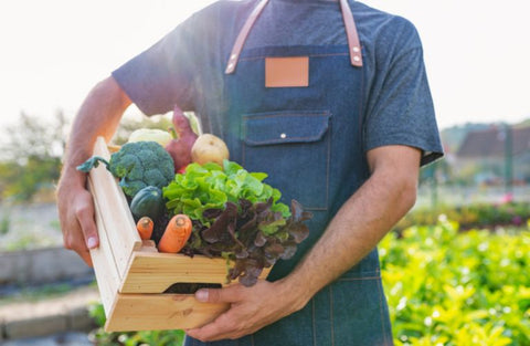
[INFO] the wooden crate observed depth: 1.1 m
[INFO] the bunch of carrots near column 170, row 233 / the broccoli near column 137, row 166 distance: 0.2 m
[INFO] the wooden box of vegetables distance from viewpoint: 1.2 m
[INFO] distance from camera to the broccoli: 1.3 m
